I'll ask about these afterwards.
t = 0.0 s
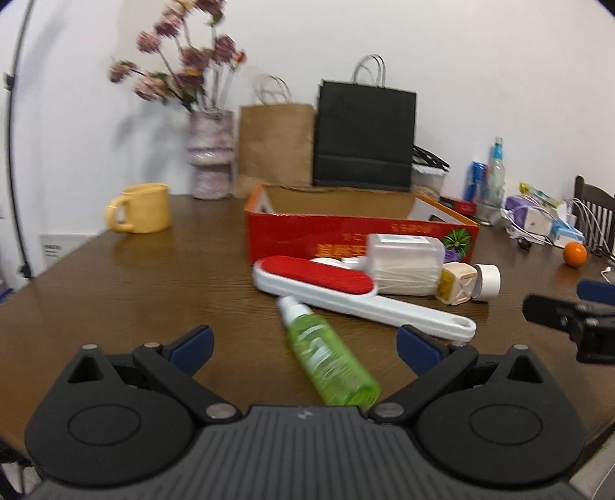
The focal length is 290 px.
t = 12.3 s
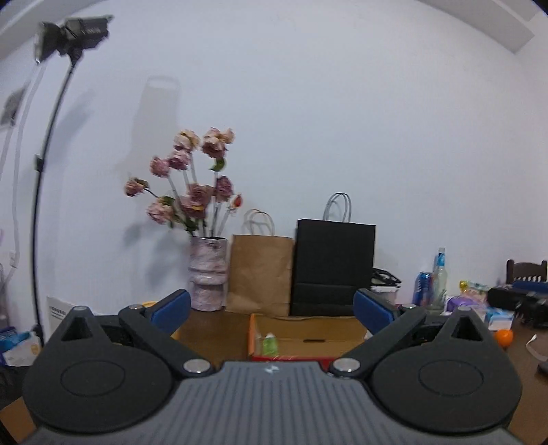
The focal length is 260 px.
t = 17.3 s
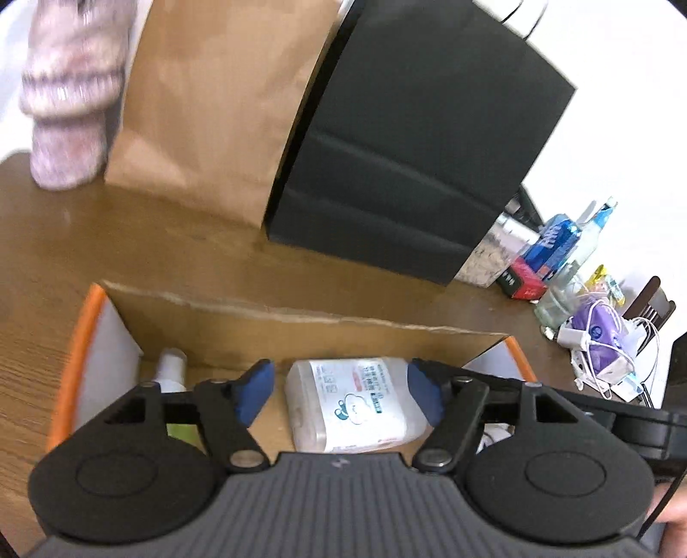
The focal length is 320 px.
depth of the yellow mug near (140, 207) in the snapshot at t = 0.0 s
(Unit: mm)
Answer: 440
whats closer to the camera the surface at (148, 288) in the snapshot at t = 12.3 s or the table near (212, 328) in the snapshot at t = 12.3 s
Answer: table near (212, 328) in the snapshot at t = 12.3 s
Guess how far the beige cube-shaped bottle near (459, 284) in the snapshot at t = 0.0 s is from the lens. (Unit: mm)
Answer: 285
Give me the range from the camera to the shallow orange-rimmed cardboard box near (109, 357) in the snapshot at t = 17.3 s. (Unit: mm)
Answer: 136
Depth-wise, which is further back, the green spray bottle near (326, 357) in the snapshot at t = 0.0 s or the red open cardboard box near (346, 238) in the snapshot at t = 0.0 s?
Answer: red open cardboard box
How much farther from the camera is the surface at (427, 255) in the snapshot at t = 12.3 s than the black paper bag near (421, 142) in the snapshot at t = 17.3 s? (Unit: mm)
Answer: 592
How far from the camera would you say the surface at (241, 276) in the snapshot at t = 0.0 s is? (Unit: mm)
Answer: 338
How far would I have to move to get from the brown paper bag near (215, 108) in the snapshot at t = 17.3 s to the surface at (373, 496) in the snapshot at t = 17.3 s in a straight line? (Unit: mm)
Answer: 333
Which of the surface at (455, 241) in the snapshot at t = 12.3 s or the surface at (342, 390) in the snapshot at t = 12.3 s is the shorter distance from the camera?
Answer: surface at (342, 390) in the snapshot at t = 12.3 s
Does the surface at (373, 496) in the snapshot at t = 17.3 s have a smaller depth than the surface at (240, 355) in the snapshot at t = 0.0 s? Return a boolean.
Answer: true
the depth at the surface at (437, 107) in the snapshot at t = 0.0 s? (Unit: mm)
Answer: 719
